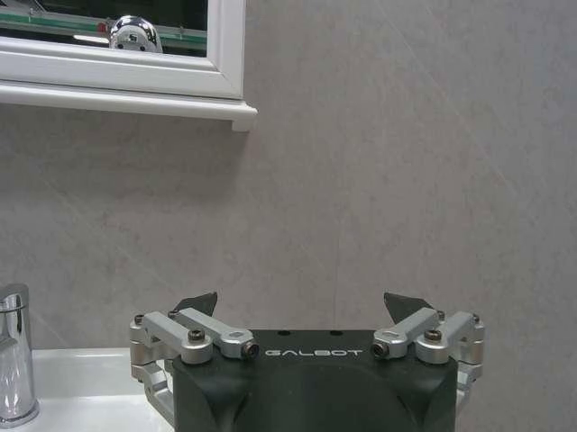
Need depth of the point at (317, 61) from the camera. (Unit: cm) -> 57.0cm
How far do you reckon the point at (325, 152) is from the point at (467, 106) (cm)? -> 26.9cm
Estimate, in the real 3D scene, the distance from the point at (482, 63) to the point at (223, 159). (Unit: cm) -> 48.4cm
Quick one: depth of the point at (223, 159) (cm)? -> 57.1cm
Find the depth of the point at (467, 106). (Unit: cm) -> 61.4cm
